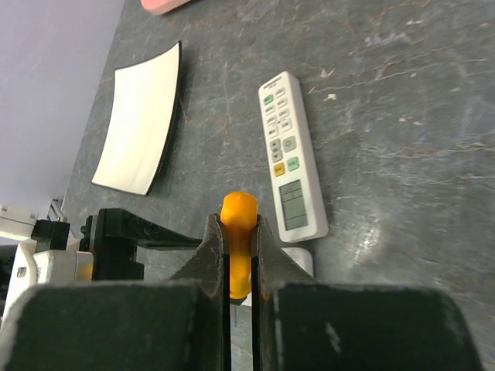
How far does the white remote control lie from the point of view of this shot? Tell me briefly.
Roughly 0.236 meters from the viewpoint.
will need to grip the white remote control, how wide is it
Tell me briefly.
roughly 0.038 meters
